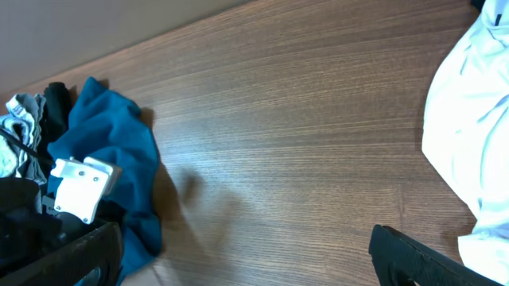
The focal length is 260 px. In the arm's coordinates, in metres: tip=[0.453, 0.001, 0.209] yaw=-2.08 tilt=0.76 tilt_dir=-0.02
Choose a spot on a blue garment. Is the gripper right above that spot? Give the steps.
Blue garment: pixel (108, 136)
Where the gripper would land: (331, 213)
Gap right in the image ≈ -0.368 m
Gap up in the image ≈ 0.122 m
Image right, in the arm's axes = (cos(yaw), sin(yaw)) = (cos(-2.08), sin(-2.08)) = (-0.487, -0.873)
Image up, in the arm's axes = (-sin(yaw), cos(yaw)) = (0.873, -0.487)
Move = gap right × image right + gap up × image up = -0.368 × (-0.487, -0.873) + 0.122 × (0.873, -0.487) = (0.286, 0.262) m
Goal = tip + move = (0.453, 0.001) + (0.286, 0.262) = (0.739, 0.263) m
Length of the move = √(0.286² + 0.262²) = 0.388 m
Lined up (within 0.02 m)? 0.388 ≥ 0.02, so no
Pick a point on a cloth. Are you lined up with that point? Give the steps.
Cloth: pixel (465, 136)
Where the gripper would land: (331, 213)
Gap right in the image ≈ 0.130 m
Gap up in the image ≈ 0.074 m
Image right, in the arm's axes = (cos(yaw), sin(yaw)) = (cos(-2.08), sin(-2.08)) = (-0.487, -0.873)
Image up, in the arm's axes = (-sin(yaw), cos(yaw)) = (0.873, -0.487)
Move = gap right × image right + gap up × image up = 0.130 × (-0.487, -0.873) + 0.074 × (0.873, -0.487) = (0.001, -0.150) m
Goal = tip + move = (0.453, 0.001) + (0.001, -0.150) = (0.454, -0.149) m
Length of the move = √(0.001² + (-0.150)²) = 0.150 m
Lined up (within 0.02 m)? 0.150 ≥ 0.02, so no
